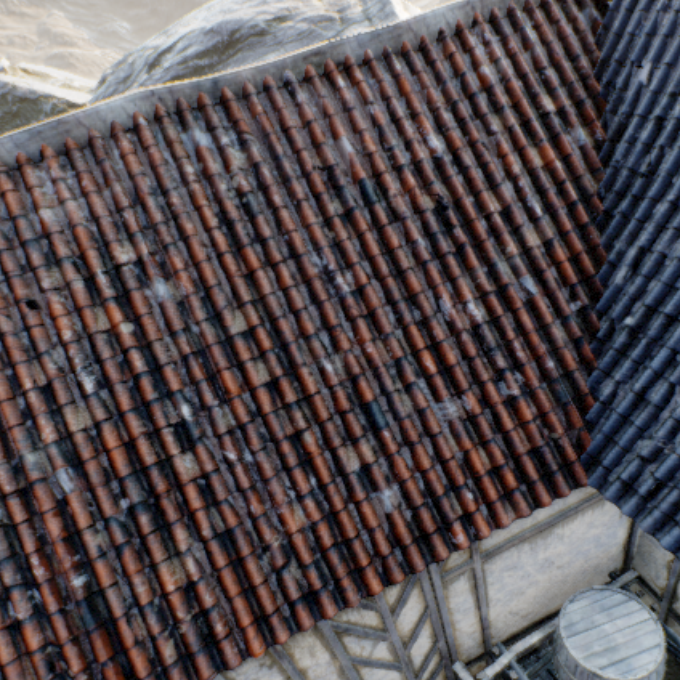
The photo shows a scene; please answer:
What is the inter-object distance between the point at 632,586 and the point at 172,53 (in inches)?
888

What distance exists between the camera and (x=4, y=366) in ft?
13.0

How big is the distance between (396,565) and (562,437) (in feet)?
5.51

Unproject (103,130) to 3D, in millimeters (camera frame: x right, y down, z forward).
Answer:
(-1872, -1629, 4513)

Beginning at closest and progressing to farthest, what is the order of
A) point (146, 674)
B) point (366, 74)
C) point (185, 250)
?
point (146, 674), point (185, 250), point (366, 74)

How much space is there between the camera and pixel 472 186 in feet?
15.2

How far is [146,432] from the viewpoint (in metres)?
3.85

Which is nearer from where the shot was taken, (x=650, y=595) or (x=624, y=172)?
(x=624, y=172)

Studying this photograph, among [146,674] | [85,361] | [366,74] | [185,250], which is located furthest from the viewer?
[366,74]

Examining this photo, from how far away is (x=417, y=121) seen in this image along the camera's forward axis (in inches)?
188

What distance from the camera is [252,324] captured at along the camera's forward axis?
410 centimetres

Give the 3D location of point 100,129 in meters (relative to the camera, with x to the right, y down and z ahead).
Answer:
(-1.89, -1.64, 4.50)

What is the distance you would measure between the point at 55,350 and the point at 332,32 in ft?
59.5

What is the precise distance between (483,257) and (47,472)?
3.80 meters

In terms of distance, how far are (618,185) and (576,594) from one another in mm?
3915

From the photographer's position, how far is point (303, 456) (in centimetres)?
387

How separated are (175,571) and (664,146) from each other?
5033mm

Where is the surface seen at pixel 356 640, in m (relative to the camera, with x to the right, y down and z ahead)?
(0.15, 2.58, 4.08)

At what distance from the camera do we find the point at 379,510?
3779 millimetres

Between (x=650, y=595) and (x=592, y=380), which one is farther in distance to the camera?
(x=650, y=595)

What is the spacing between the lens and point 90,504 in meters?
3.69

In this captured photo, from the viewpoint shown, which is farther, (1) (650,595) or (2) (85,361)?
(1) (650,595)

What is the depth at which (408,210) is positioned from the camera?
4529 millimetres
